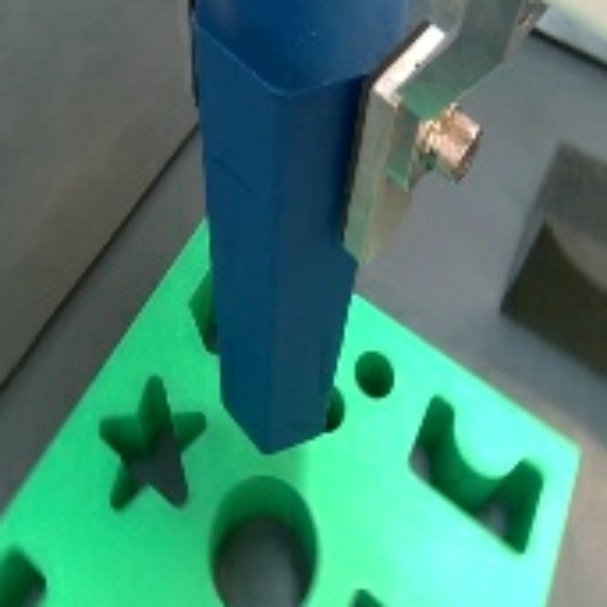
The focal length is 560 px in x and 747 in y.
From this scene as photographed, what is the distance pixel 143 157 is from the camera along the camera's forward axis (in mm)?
400

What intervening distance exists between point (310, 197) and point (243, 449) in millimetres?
171

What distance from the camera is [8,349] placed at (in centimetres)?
33.5

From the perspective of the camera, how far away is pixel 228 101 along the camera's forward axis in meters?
0.13

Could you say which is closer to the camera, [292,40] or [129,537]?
[292,40]

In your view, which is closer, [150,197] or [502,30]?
[502,30]

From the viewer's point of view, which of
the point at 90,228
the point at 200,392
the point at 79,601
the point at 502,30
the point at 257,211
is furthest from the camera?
the point at 90,228

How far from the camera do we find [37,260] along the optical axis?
13.61 inches

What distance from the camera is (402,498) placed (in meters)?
0.29

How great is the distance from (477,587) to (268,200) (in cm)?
20.0

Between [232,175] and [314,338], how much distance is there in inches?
2.39

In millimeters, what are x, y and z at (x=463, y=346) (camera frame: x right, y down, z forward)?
(105, 21, 383)

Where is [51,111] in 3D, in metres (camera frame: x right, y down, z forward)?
(-0.167, -0.095, 0.349)

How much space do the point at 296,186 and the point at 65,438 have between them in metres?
0.20

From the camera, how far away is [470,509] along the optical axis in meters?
0.33

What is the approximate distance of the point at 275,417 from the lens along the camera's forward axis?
216mm

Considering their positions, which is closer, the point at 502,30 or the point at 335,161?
the point at 502,30

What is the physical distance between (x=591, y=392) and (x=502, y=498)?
0.09m

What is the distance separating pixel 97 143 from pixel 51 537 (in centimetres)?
20.3

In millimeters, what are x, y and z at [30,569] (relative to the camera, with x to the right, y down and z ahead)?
(-139, 102, 277)

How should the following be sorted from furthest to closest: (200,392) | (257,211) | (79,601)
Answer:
(200,392), (79,601), (257,211)

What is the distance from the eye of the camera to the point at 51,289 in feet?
1.16

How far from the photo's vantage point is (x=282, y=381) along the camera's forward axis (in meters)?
0.20
